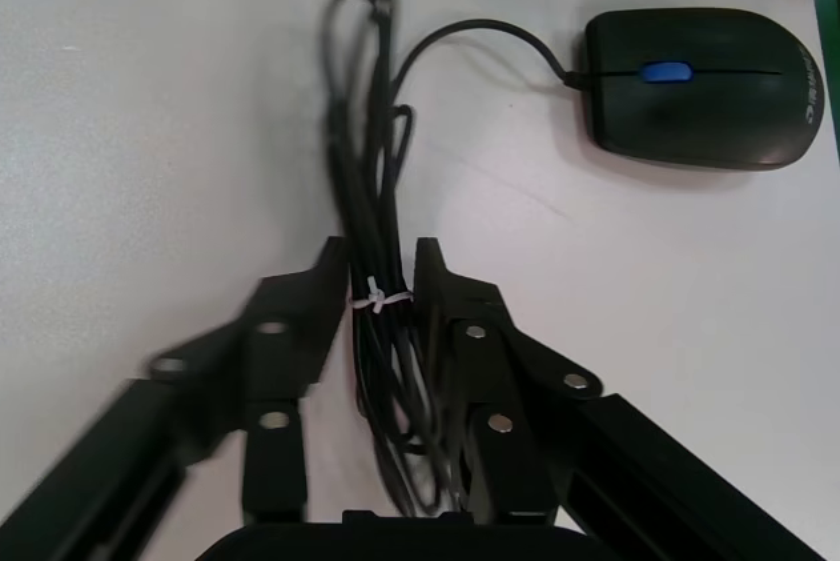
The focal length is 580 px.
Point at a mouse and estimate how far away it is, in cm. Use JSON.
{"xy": [704, 84], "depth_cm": 20.9}
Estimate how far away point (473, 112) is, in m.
0.207
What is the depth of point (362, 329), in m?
0.164
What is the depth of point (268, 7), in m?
0.187
